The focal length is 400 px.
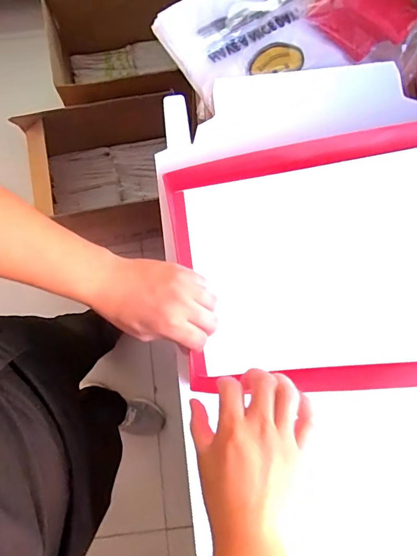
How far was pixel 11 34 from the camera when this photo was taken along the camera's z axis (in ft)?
4.140

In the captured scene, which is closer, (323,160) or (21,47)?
(323,160)

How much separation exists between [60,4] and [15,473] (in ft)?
3.715

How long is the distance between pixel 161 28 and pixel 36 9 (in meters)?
1.081

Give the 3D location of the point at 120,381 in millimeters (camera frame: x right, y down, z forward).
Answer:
(-260, 301, 1187)

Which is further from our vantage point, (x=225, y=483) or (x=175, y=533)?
(x=175, y=533)

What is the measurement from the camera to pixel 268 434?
0.317 meters

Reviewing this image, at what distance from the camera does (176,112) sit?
43.6 cm

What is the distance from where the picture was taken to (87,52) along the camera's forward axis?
1.159 metres

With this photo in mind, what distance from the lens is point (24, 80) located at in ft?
4.319

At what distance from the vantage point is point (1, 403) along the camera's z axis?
342mm

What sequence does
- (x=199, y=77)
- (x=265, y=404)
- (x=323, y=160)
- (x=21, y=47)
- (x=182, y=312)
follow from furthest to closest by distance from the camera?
(x=21, y=47) > (x=199, y=77) > (x=323, y=160) > (x=182, y=312) > (x=265, y=404)

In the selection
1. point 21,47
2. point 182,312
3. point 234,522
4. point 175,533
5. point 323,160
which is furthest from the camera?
point 21,47

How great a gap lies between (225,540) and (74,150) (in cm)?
110.5

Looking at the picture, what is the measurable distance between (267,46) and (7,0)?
1188 mm

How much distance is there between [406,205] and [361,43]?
21.5 cm

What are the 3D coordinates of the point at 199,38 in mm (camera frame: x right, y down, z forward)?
(-12, -292, 467)

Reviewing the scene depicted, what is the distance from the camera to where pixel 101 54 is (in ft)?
3.831

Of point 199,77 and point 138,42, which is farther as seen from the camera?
point 138,42

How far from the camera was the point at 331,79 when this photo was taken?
0.439 meters

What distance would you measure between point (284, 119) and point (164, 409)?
96.0 centimetres

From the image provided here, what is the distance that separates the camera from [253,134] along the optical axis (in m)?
0.443

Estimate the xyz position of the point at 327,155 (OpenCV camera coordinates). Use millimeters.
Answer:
(120, -125, 402)
